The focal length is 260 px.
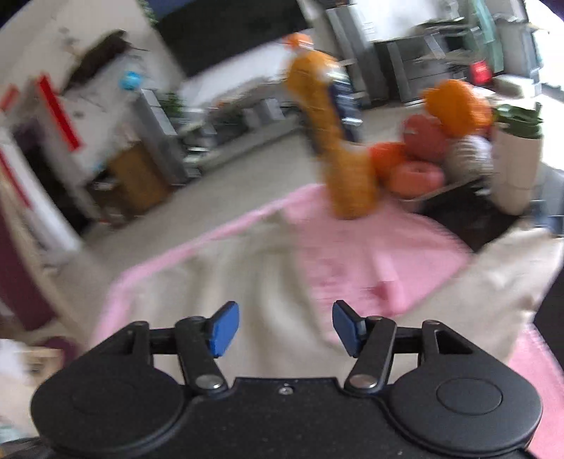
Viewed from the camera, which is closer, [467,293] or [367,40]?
[467,293]

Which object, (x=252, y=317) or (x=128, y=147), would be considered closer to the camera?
(x=252, y=317)

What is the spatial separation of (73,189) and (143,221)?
3.273ft

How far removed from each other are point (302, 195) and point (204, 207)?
172.9cm

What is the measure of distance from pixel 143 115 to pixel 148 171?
1.749 feet

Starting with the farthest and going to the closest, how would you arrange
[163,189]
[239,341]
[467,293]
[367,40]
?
[163,189], [367,40], [239,341], [467,293]

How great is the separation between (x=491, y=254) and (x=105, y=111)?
110.16 inches

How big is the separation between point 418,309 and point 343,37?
242.6 cm

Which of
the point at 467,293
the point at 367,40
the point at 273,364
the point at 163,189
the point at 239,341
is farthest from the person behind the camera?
the point at 163,189

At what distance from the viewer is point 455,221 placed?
12.85 inches

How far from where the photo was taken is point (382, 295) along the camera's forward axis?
316mm

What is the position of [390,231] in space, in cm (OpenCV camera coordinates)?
(15.3, -2.1, 37.4)

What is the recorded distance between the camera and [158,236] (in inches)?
83.95

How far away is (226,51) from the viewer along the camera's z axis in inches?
69.05

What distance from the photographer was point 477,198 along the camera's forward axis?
32.6cm

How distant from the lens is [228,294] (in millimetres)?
485

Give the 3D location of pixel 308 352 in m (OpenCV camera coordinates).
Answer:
(0.026, 0.134, 0.311)

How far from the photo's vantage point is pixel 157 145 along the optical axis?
207.0 cm

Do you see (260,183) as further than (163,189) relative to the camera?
No

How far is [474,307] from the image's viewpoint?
23.5cm

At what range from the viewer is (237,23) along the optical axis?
63.77 inches

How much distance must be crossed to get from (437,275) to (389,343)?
0.867ft

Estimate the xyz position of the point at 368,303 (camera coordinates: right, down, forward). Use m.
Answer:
(0.102, 0.074, 0.319)
